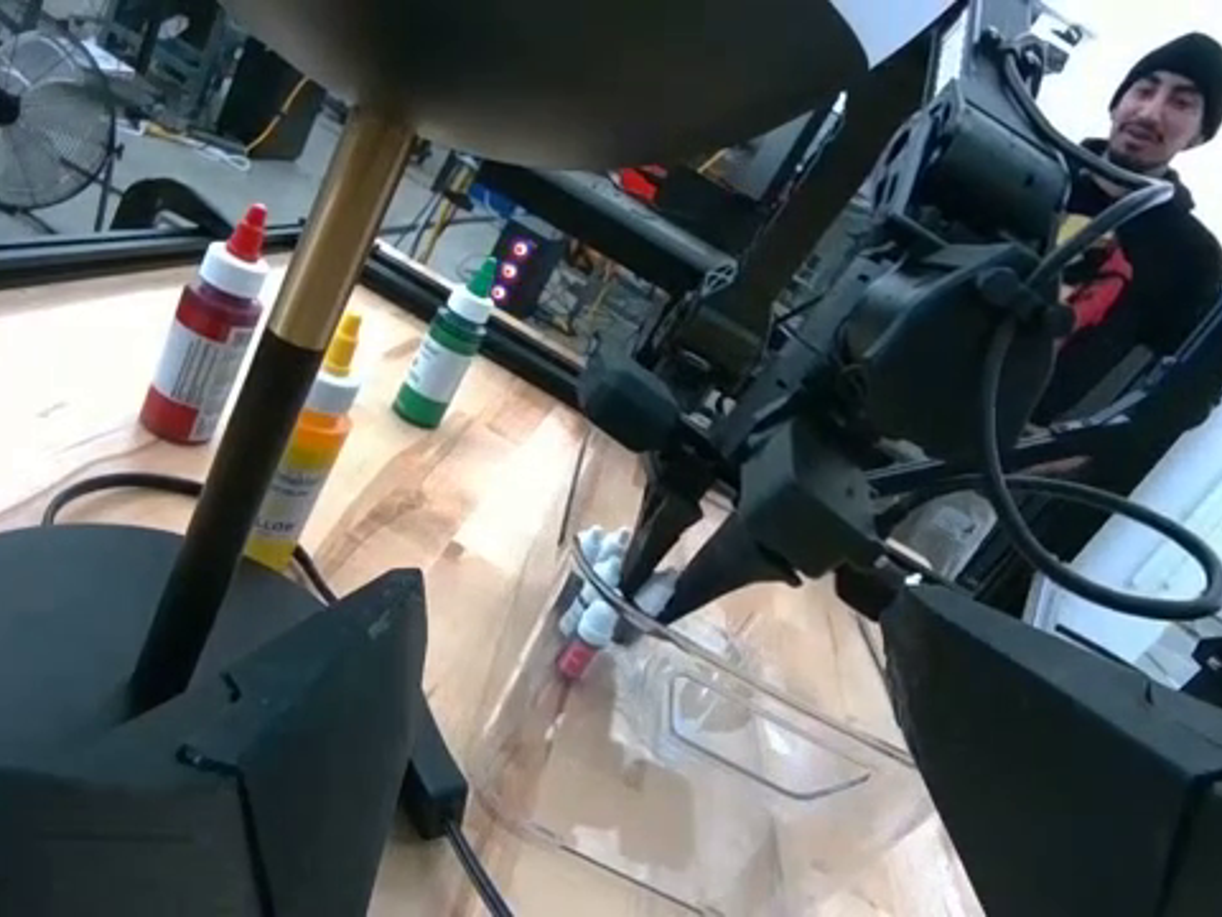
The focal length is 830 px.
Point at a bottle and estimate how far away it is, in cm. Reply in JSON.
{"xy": [217, 306], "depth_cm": 38.9}
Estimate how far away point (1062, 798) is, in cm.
7.4
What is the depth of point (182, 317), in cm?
39.3
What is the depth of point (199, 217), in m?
0.673
